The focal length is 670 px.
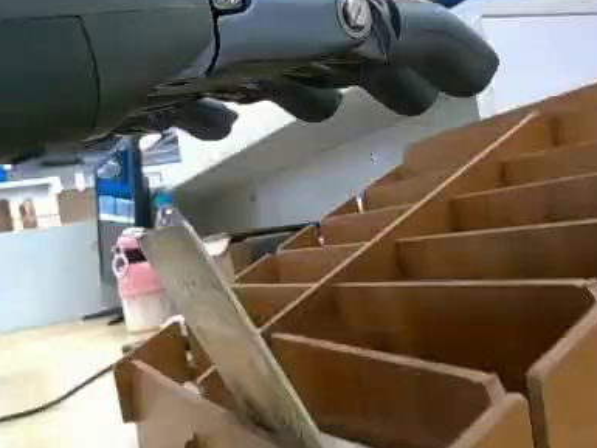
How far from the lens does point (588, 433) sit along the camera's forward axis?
9.4 centimetres

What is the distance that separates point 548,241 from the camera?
0.451 feet

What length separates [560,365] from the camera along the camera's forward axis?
3.58 inches

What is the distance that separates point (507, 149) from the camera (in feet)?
0.678

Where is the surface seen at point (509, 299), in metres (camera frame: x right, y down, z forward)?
(0.039, 0.014, 0.122)

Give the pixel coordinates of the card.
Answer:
(233, 340)

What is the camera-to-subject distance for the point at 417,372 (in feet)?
0.362

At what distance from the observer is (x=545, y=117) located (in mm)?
214

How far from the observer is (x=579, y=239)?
0.429 feet

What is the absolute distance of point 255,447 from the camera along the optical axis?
0.403 ft
